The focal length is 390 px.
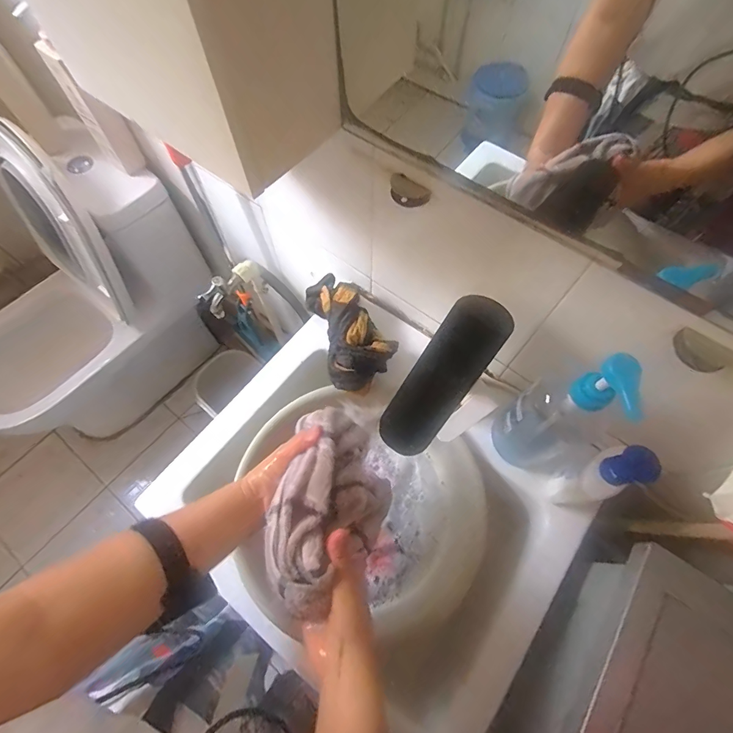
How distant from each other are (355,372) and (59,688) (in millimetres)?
407

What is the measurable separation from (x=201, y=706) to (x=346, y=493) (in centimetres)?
22.1

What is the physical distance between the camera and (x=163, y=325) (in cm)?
113.0

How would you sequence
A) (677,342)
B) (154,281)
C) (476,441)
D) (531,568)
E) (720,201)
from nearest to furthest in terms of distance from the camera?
(677,342) < (531,568) < (476,441) < (720,201) < (154,281)

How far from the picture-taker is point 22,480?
1.299 metres

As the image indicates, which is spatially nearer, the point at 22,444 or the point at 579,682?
the point at 579,682

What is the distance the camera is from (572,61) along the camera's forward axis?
63.6 centimetres

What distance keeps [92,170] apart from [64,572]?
0.915 meters

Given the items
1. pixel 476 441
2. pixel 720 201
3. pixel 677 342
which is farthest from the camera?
pixel 720 201

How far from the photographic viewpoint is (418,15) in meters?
1.779

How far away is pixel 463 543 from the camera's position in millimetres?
564

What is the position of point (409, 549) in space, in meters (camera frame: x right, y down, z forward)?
(0.063, 0.269, 0.577)

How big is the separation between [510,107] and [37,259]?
195.8 cm

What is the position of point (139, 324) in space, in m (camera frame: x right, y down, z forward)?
(-0.610, -0.112, 1.053)

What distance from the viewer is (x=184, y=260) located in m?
1.023

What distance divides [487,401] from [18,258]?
62.54 inches

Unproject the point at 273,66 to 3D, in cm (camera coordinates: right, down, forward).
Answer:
(-11.6, -37.5, 49.1)

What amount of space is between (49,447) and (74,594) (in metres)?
1.358

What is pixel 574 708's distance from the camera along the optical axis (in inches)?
15.83

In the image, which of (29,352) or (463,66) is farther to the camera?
(463,66)

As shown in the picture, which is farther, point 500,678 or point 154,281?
point 154,281

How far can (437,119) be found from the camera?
1921mm

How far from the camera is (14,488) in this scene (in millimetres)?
1291
